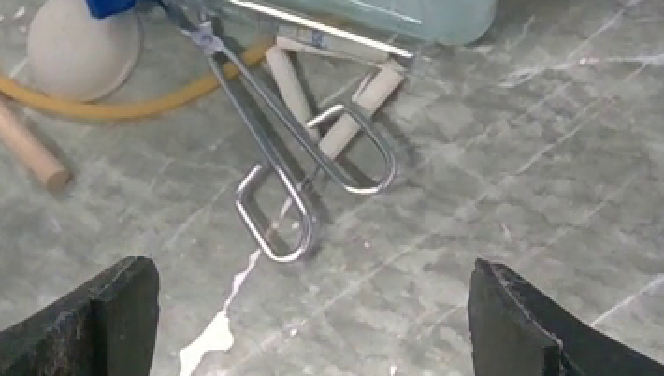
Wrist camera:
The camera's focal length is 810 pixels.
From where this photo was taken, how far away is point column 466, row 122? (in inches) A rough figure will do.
Looks like 15 in.
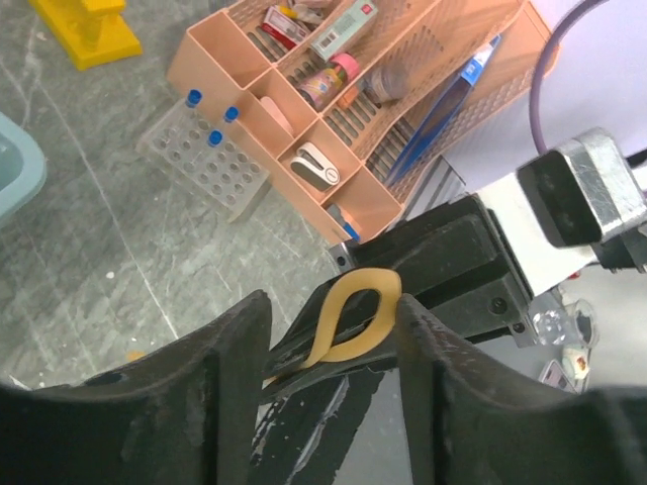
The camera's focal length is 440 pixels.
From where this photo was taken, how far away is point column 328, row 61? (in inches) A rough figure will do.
Looks like 25 in.
